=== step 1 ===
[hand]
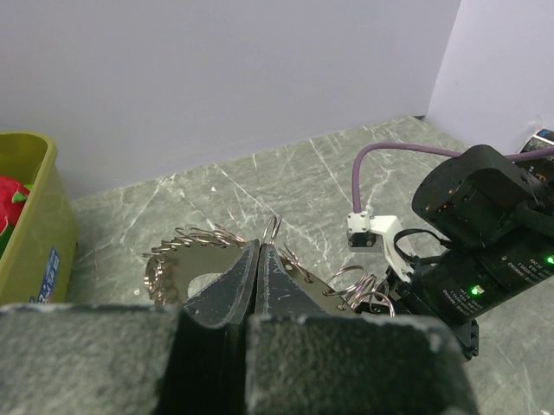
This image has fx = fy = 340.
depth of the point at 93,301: 456 millimetres
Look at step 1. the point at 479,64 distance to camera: 772 millimetres
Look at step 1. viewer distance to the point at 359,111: 840 millimetres
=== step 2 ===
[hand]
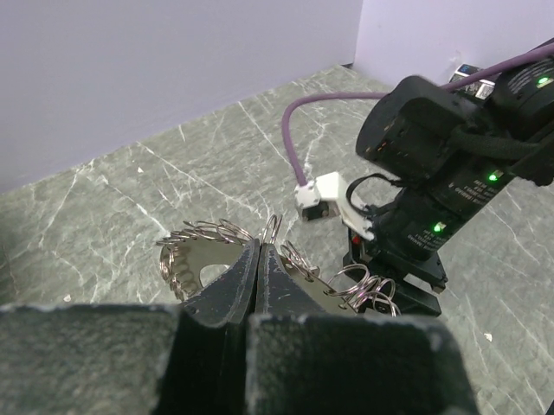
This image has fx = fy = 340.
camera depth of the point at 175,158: 616 millimetres
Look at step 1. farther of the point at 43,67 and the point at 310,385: The point at 43,67
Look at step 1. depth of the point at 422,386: 29 millimetres
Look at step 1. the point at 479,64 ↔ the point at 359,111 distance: 284 millimetres
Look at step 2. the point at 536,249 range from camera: 465 millimetres
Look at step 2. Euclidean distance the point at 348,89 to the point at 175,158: 447 millimetres
